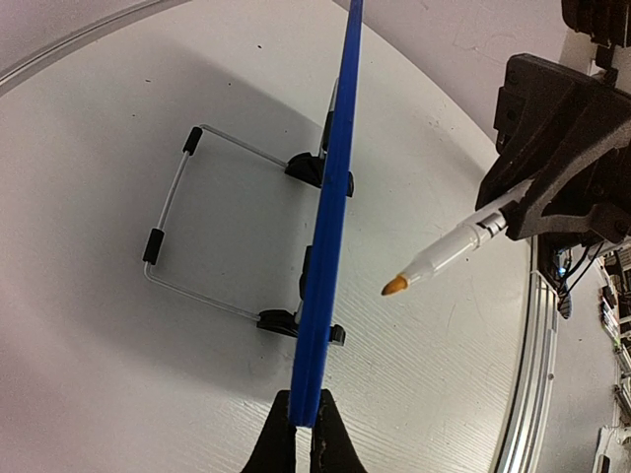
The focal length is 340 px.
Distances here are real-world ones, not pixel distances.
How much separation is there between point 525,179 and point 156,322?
24.4cm

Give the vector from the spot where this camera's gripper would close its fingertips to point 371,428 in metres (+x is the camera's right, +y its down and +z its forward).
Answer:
(0.058, 0.128, 0.173)

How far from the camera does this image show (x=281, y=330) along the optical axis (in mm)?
261

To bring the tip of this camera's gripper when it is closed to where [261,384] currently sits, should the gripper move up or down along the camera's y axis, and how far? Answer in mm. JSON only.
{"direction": "down", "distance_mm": 69}

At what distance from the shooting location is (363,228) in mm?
354

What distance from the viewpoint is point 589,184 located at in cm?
11.5

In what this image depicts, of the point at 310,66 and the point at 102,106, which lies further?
the point at 310,66

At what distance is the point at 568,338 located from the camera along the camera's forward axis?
483 mm

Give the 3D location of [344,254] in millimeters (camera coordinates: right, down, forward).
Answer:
(37, 24, 329)

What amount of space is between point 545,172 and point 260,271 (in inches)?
9.06

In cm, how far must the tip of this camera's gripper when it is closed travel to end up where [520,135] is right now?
12.1

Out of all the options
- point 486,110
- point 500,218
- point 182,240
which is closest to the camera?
point 500,218

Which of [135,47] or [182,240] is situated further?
[135,47]

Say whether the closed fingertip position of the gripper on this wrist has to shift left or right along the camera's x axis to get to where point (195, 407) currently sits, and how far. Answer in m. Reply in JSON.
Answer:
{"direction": "left", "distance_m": 0.082}

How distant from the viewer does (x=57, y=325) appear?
189 millimetres

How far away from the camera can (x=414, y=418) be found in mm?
289

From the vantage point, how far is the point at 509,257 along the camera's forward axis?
479mm

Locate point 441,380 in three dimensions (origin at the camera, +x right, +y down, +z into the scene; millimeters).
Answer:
(146, 164, 322)

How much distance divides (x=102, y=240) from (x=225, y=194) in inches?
4.57

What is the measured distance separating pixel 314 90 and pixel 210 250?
0.262 metres

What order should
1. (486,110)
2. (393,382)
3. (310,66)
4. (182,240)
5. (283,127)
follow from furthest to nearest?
(486,110) → (310,66) → (283,127) → (393,382) → (182,240)

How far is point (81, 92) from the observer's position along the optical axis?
0.864 feet

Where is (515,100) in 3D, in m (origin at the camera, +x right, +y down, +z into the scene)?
(0.110, -0.069, 0.146)

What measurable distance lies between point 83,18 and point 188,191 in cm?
29.1

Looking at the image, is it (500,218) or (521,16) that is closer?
(500,218)

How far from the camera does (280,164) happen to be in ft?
1.103

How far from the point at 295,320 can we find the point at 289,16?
0.473 meters
